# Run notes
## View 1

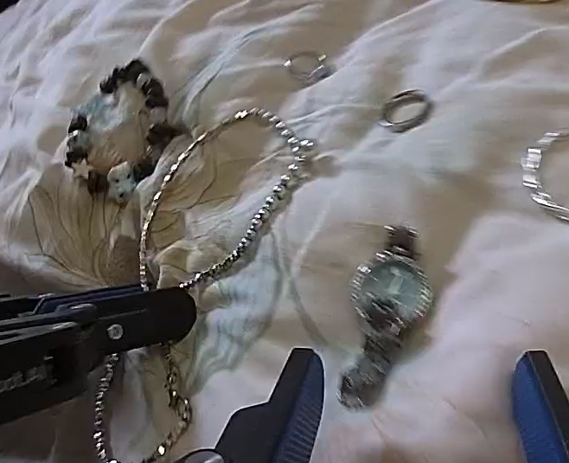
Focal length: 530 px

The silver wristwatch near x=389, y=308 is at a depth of 15 centimetres.
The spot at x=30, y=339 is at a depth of 11 centimetres.
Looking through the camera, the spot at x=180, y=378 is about 16 centimetres away.
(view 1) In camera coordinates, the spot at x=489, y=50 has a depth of 20 centimetres.
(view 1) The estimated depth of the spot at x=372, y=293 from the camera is 16 centimetres.
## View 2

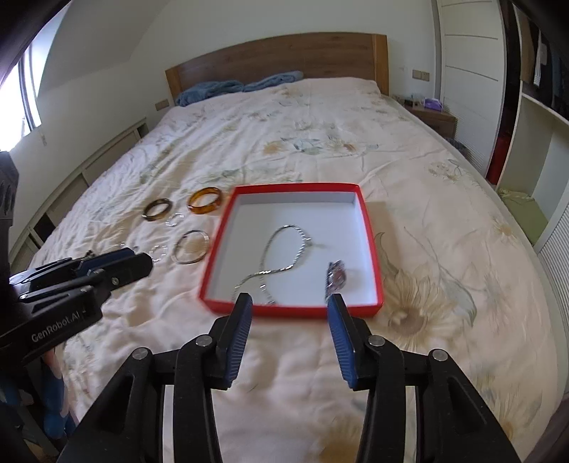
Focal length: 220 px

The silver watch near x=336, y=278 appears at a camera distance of 27 centimetres.
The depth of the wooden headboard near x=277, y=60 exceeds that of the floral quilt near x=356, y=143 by 74 centimetres.
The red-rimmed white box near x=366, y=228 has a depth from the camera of 28 centimetres.
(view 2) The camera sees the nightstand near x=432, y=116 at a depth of 115 centimetres.
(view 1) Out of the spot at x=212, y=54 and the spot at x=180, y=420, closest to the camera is the spot at x=180, y=420.
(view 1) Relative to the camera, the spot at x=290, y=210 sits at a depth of 19 centimetres.
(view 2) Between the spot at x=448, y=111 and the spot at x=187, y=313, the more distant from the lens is the spot at x=448, y=111.
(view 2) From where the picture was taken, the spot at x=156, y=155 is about 71 centimetres away.
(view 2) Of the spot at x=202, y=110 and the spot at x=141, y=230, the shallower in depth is the spot at x=141, y=230.
